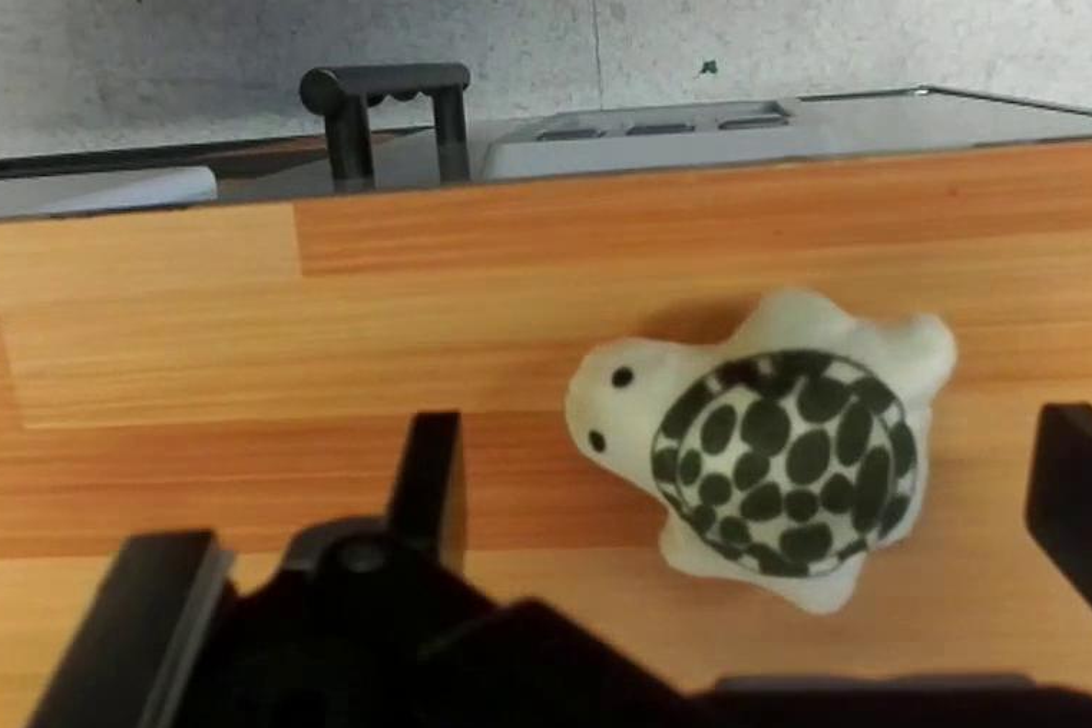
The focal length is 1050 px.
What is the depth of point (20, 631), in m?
0.25
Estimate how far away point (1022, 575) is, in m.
0.21
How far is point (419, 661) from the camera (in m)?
0.09
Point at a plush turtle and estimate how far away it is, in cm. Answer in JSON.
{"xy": [793, 463], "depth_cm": 17.9}
